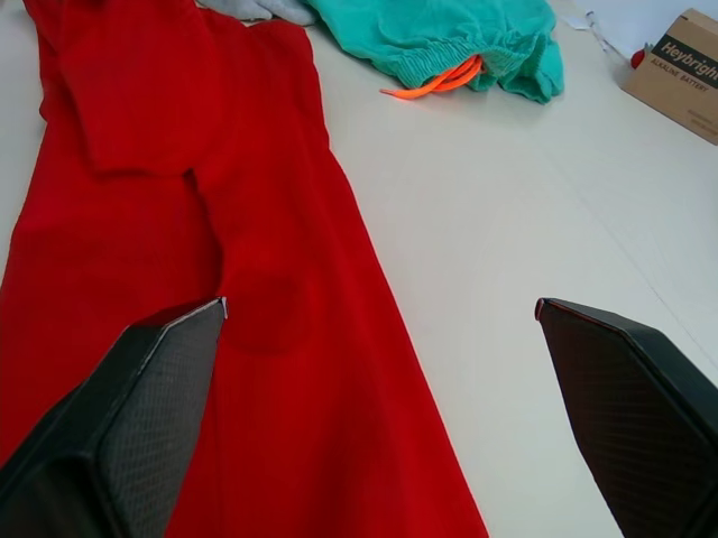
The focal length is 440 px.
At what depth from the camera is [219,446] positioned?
0.144 m

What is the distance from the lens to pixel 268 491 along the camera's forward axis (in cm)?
14.0

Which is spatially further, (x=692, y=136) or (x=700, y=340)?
(x=692, y=136)

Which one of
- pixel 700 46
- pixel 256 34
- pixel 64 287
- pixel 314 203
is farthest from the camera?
pixel 700 46

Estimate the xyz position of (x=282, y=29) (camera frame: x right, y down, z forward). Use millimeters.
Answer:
(-56, -169, 313)

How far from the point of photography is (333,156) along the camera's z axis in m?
0.253

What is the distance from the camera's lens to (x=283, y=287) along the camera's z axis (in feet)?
0.613

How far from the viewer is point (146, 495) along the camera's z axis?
63mm

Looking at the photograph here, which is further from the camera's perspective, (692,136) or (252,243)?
(692,136)

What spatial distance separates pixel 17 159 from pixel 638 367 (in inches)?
9.71

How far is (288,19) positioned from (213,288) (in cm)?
28.8

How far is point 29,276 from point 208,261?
63 millimetres

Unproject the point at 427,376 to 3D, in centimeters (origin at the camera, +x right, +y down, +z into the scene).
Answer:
(2.9, 4.7, 19.0)

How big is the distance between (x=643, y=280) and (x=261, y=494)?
0.279 metres

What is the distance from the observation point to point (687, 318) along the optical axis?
284mm

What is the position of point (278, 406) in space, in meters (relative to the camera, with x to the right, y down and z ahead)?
(-0.029, 0.050, 0.157)

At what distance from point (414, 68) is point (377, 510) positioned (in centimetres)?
31.5

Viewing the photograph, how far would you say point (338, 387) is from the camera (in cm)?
16.6

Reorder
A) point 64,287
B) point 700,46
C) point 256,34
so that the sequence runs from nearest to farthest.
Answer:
point 64,287, point 256,34, point 700,46

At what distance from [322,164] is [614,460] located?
0.205m

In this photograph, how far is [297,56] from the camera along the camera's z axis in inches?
11.79

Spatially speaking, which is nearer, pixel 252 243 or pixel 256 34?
pixel 252 243

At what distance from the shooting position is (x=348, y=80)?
0.344 metres
